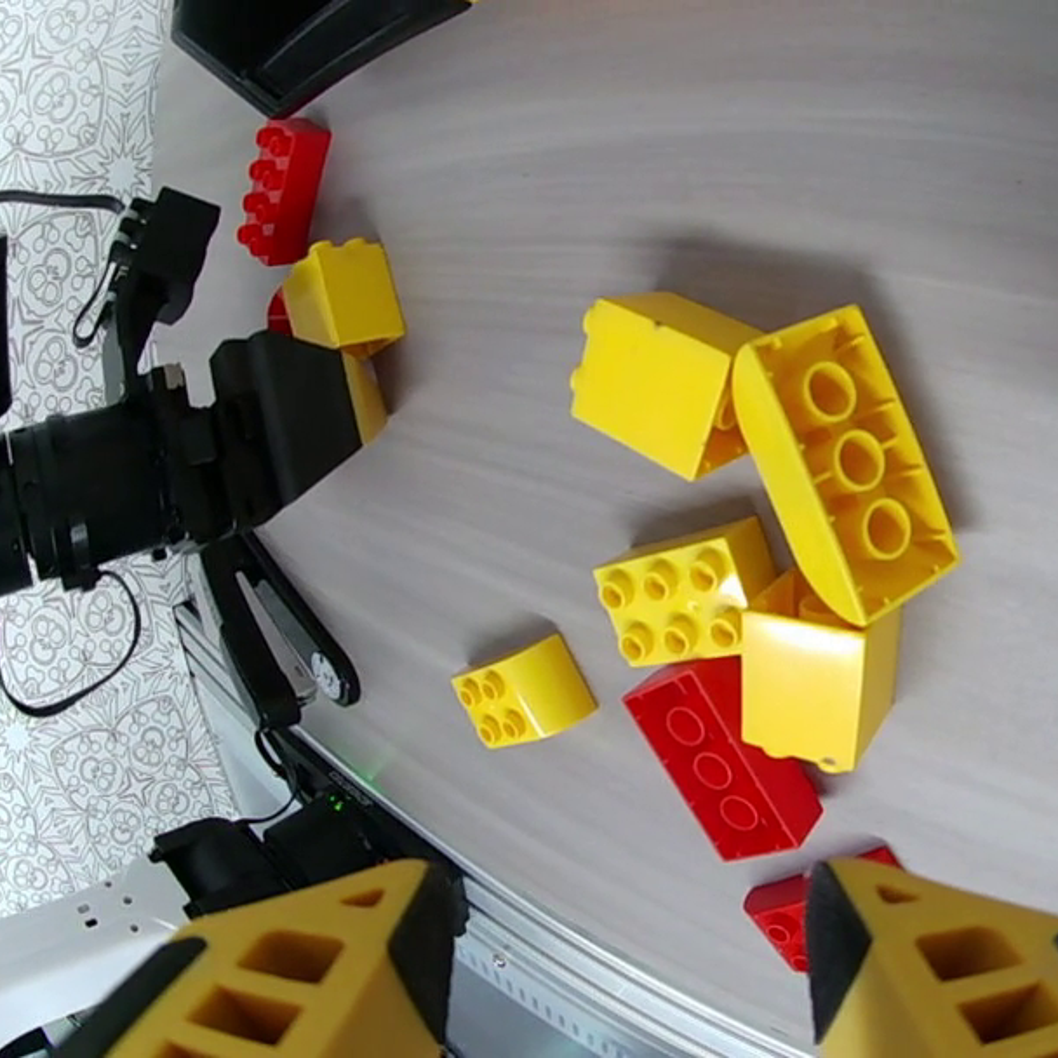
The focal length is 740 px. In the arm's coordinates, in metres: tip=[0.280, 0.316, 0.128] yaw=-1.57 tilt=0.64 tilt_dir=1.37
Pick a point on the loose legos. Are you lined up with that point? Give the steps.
Loose legos: at (681, 592)
Going straight down, the gripper lands at: (885, 640)
Offset right in the picture ~ -0.060 m
Offset up in the picture ~ -0.006 m, after correcting for the viewing angle (in raw pixels, the point is above the landing spot)
Picture right, in the arm's axes = (cos(yaw), sin(yaw)) = (cos(-1.57), sin(-1.57)) = (0.001, -1.000)
Picture up, in the arm's axes = (-sin(yaw), cos(yaw)) = (1.000, 0.001)
Move = offset right * picture right + offset up * picture up = -0.060 * (0.001, -1.000) + (-0.006) * (1.000, 0.001) = (-0.006, 0.060) m
Goal = tip + move = (0.280, 0.316) + (-0.006, 0.060) = (0.274, 0.376) m
Length of the move = sqrt((-0.006)**2 + 0.060**2) = 0.060 m
Lined up (within 0.02 m)? 0.060 >= 0.02, so no
